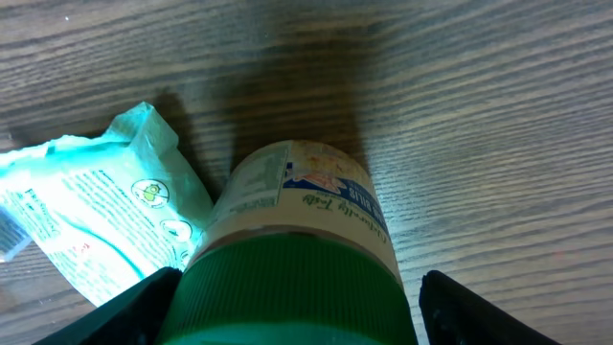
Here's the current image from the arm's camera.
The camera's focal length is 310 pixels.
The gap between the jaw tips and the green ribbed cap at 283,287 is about 3.2 cm.
